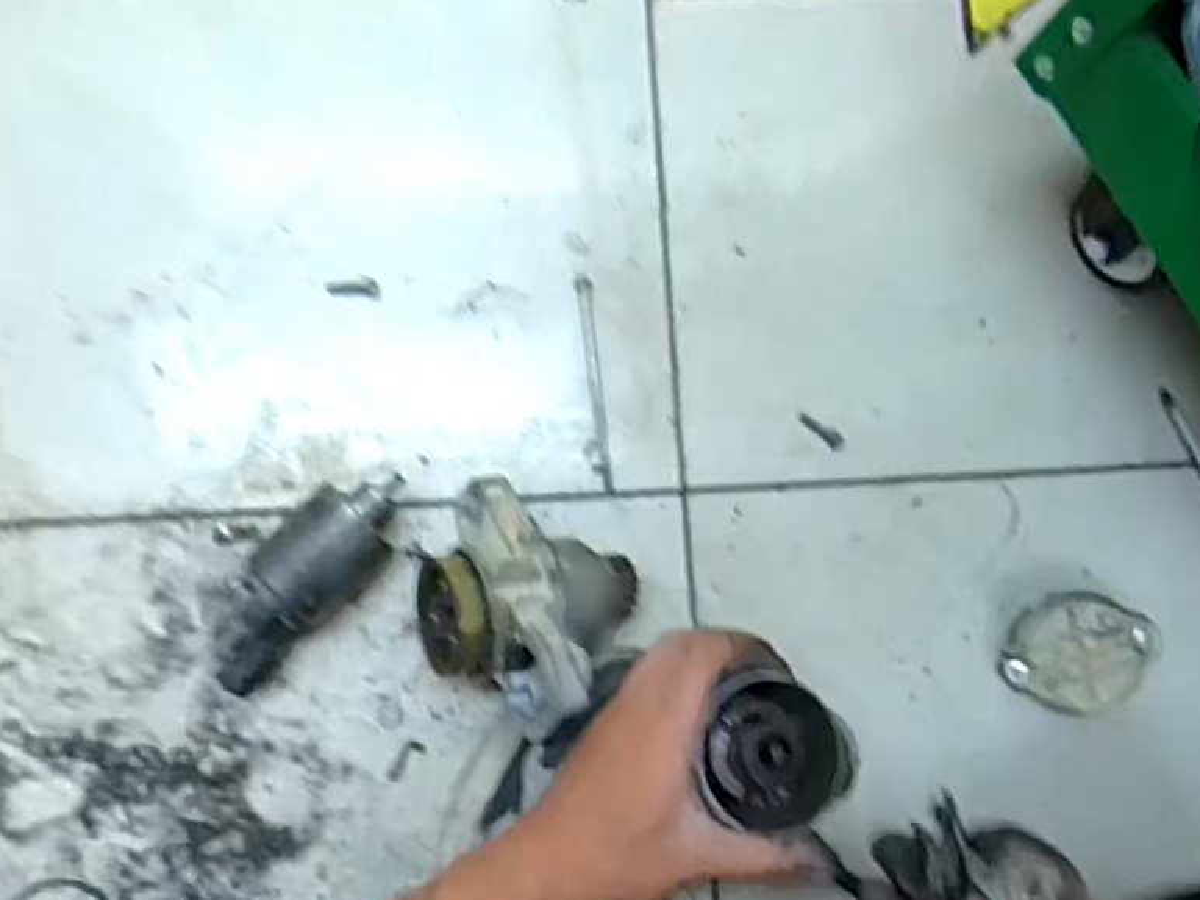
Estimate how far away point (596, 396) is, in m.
0.550
